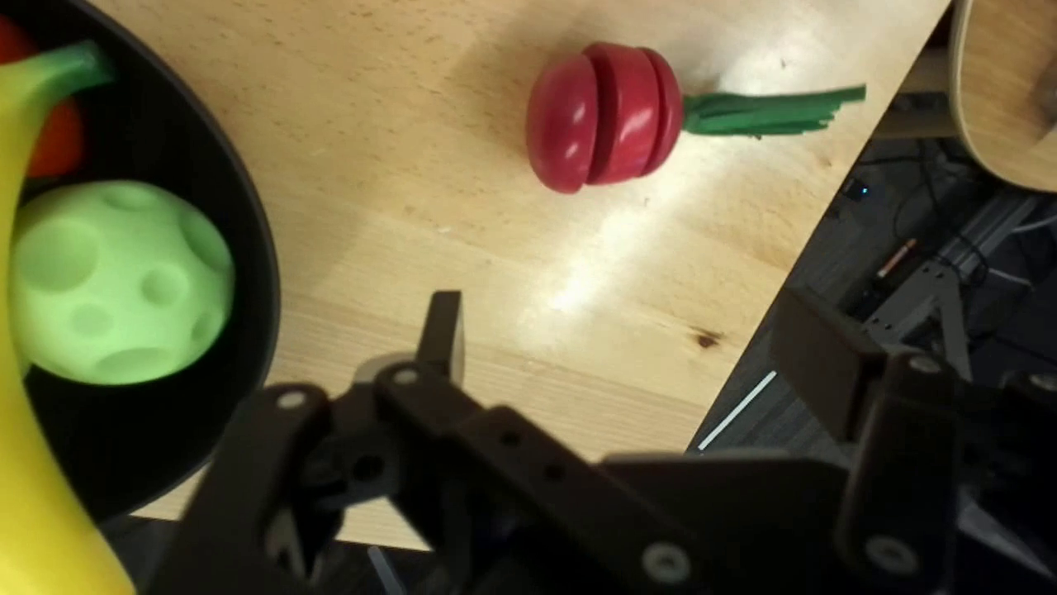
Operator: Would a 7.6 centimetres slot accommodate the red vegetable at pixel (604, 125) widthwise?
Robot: Yes.
